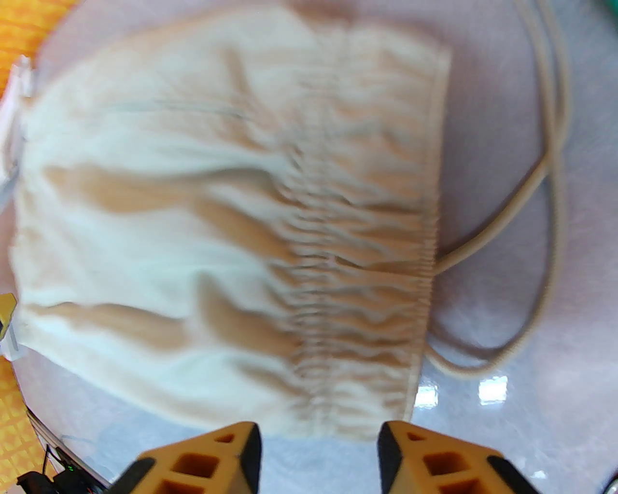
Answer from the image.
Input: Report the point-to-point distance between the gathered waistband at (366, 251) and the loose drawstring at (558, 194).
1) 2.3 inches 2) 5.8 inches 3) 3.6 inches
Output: 3
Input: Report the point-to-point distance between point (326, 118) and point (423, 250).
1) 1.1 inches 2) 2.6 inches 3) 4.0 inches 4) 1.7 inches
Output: 2
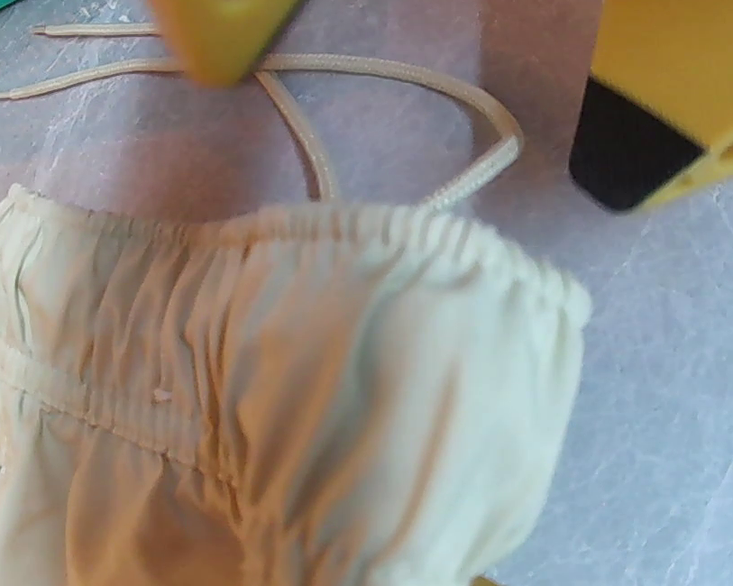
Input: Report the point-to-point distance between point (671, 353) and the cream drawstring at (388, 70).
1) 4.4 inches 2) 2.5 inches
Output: 1
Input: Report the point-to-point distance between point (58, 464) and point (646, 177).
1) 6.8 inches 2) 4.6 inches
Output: 1
